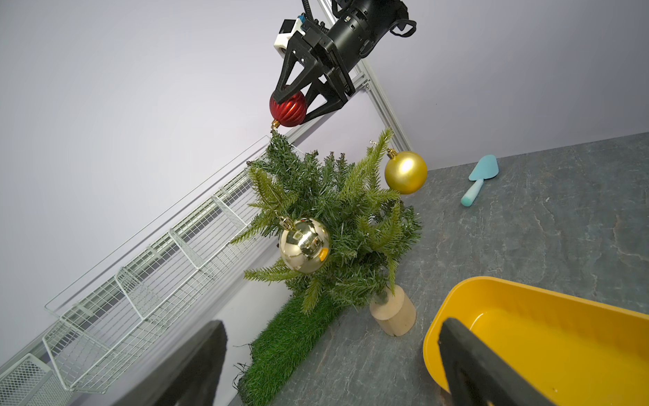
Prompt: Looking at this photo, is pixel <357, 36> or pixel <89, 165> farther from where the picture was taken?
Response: Pixel <89, 165>.

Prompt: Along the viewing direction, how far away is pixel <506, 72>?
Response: 0.564 metres.

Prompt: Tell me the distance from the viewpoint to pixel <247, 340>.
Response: 0.652 metres.

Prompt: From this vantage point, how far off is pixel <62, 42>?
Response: 0.468 metres.

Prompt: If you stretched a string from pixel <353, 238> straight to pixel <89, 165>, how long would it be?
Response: 0.566 metres.

